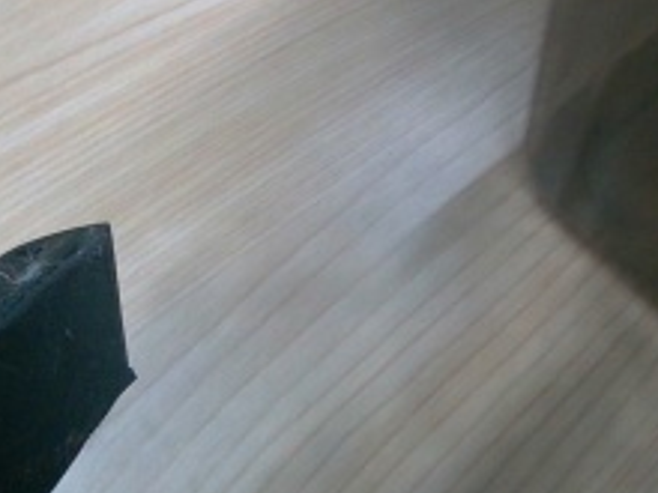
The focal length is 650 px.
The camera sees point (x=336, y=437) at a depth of 5.4 inches.
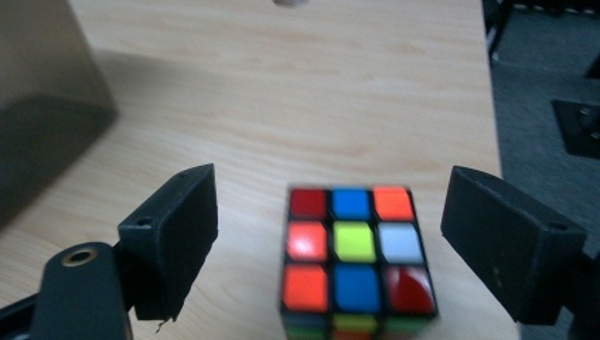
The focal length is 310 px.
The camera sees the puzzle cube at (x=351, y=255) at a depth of 4.6 inches.
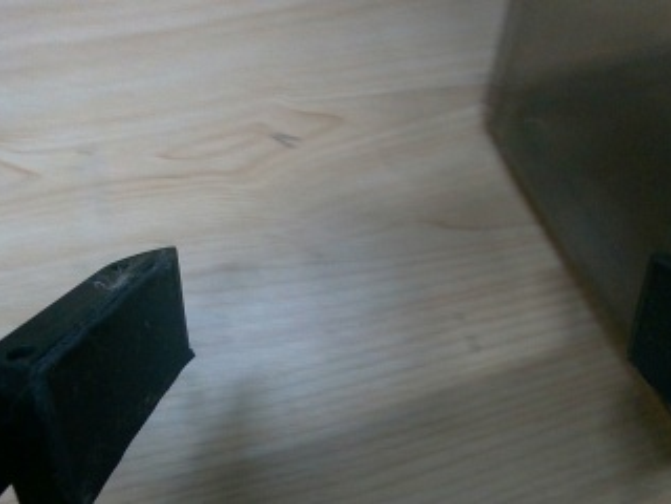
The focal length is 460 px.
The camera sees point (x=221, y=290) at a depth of 5.1 inches.
